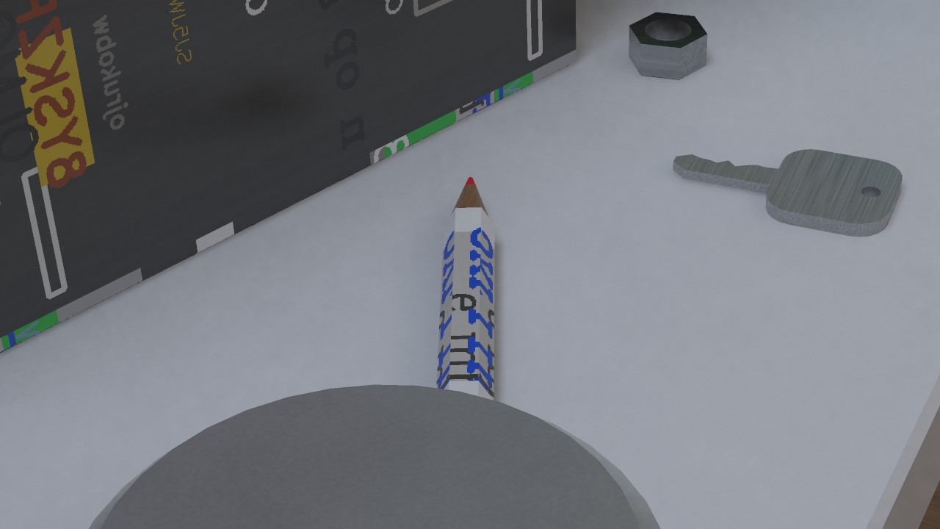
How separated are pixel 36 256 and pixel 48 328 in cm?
1.7

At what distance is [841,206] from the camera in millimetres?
380

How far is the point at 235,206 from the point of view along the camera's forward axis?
382 mm

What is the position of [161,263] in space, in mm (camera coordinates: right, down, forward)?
(-62, 0, 374)

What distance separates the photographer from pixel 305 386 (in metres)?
0.344

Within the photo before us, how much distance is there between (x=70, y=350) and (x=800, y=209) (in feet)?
0.485

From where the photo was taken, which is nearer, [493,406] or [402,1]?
[493,406]

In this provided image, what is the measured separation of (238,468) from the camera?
0.273 meters

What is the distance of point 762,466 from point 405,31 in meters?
0.129

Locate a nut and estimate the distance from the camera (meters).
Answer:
(667,45), 0.427 meters

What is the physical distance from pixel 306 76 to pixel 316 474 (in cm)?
13.0

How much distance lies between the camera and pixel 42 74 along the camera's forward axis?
1.101 feet

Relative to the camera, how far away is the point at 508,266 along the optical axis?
373 mm

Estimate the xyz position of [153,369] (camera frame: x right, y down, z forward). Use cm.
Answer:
(-5.9, 2.0, 35.0)

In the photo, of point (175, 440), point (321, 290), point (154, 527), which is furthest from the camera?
point (321, 290)

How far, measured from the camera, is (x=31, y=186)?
1.129ft

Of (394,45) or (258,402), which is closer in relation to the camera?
(258,402)

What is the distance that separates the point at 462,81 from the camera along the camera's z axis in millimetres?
414
